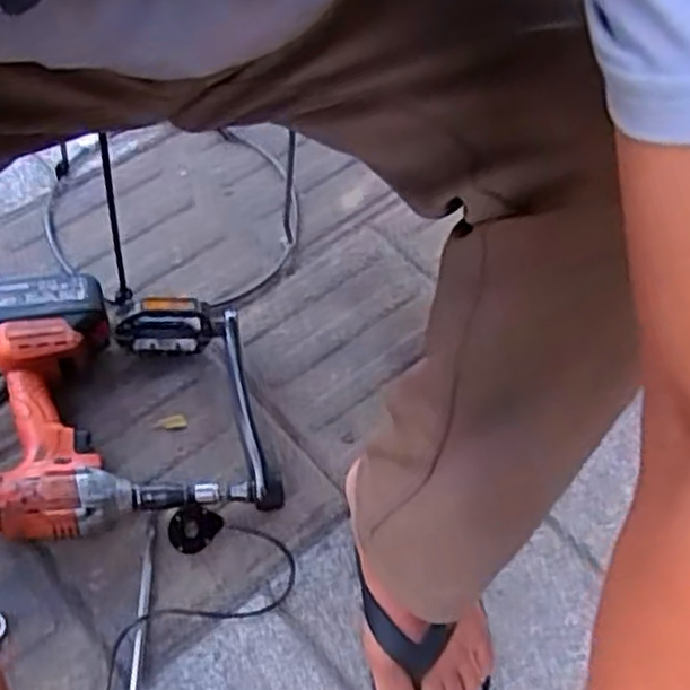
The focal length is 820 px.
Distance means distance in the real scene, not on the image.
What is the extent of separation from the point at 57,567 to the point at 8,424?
0.493ft

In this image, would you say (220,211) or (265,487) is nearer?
(265,487)

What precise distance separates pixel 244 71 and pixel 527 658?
20.90 inches

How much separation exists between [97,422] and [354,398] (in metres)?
0.254

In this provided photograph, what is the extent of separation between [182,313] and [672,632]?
23.11 inches

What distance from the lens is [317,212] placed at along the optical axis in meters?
0.952

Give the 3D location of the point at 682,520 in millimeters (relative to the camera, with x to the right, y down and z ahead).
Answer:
(100, 52, 249)

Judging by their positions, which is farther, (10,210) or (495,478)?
(10,210)

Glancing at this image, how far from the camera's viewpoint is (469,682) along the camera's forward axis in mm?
670

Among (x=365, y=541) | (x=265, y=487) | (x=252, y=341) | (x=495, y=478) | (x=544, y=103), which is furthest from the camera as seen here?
(x=252, y=341)

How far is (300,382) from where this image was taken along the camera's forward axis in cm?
83.1

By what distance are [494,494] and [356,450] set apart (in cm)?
23.2

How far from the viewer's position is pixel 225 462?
0.777 metres

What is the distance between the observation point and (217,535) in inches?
29.13

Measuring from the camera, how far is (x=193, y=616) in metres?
0.703

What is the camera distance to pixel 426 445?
0.573 m

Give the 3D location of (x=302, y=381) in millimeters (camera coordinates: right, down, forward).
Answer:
(-44, 37, 832)

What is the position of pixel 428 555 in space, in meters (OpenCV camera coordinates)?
(0.065, 0.163, 0.639)

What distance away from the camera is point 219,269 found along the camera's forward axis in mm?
901

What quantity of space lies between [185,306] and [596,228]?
44.7 cm

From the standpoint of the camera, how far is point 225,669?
0.681 meters

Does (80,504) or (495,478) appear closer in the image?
(495,478)

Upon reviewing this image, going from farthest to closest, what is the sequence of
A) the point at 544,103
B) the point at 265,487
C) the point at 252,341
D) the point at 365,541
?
the point at 252,341 → the point at 265,487 → the point at 365,541 → the point at 544,103
